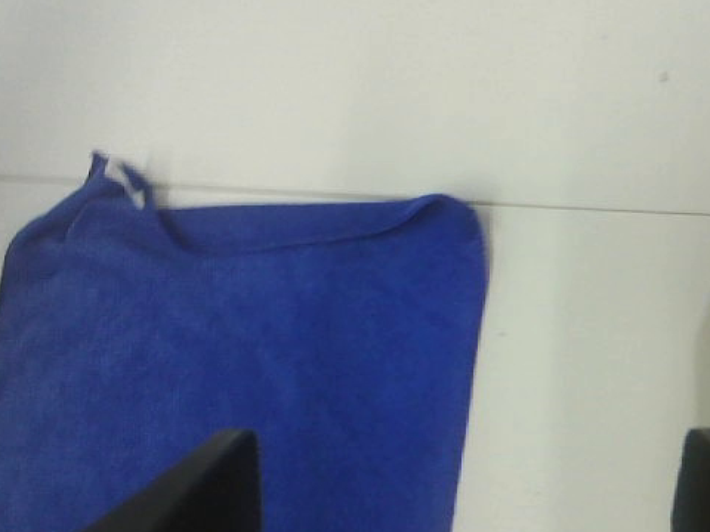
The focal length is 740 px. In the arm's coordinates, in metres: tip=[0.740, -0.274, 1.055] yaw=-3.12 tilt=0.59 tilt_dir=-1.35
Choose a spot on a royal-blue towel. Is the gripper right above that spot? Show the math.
Royal-blue towel: at (315, 327)
Going straight down, the gripper lands at: (526, 460)
Error right in the image ≈ -0.131 m
Error up in the image ≈ 0.083 m
Image right, in the arm's axes = (cos(yaw), sin(yaw)) = (cos(-3.12), sin(-3.12)) = (-1.000, -0.022)
Image up, in the arm's axes = (-sin(yaw), cos(yaw)) = (0.022, -1.000)
Move = error right × image right + error up × image up = -0.131 × (-1.000, -0.022) + 0.083 × (0.022, -1.000) = (0.133, -0.080) m
New position = tip + move = (0.740, -0.274) + (0.133, -0.080) = (0.873, -0.354) m
Length of the move = √(0.133² + (-0.080)²) = 0.155 m
Lined up (within 0.02 m)? 0.155 ≥ 0.02, so no
